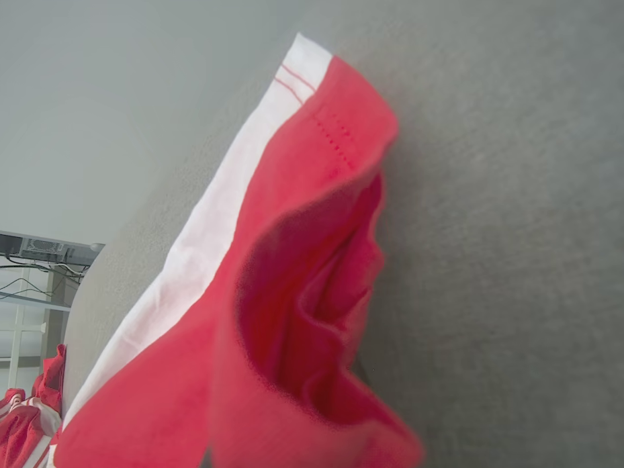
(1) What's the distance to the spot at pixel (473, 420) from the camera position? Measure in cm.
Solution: 7.9 centimetres.
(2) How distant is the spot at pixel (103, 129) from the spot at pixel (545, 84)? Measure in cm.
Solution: 62.4 centimetres.
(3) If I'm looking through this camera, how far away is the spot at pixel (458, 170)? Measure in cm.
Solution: 10.0 centimetres.
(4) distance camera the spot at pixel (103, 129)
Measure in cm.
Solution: 53.8 centimetres.
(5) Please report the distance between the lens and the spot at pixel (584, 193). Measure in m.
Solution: 0.077 metres.
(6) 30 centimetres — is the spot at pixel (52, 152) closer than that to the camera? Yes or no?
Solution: No.
